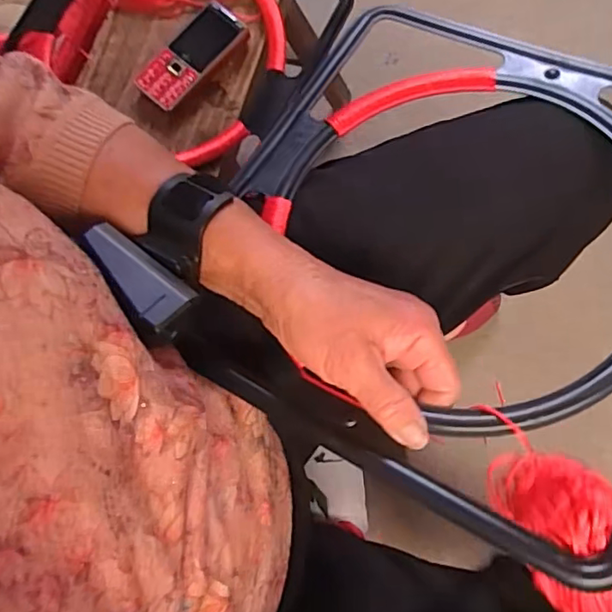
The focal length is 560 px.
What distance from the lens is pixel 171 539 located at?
0.274 m

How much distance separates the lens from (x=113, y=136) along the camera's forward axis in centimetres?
34.7

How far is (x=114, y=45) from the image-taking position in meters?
0.692

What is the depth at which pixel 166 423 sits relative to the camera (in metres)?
0.278

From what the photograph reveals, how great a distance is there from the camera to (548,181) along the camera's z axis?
386mm

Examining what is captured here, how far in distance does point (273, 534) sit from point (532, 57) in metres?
0.380

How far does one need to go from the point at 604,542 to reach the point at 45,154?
14.05 inches

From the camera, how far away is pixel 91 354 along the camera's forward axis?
260mm

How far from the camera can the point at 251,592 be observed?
321 mm

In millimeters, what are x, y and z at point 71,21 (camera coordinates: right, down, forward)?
(-270, -342, 729)

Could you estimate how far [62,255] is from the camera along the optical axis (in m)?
0.276

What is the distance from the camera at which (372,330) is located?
0.969ft

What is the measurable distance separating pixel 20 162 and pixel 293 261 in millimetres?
156

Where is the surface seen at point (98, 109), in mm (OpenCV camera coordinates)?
(-118, -116, 357)

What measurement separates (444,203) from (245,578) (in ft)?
0.911

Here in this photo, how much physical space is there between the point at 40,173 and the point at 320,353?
0.182 m

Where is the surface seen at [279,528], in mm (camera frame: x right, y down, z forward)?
(-12, 139, 354)

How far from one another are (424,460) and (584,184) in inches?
22.66
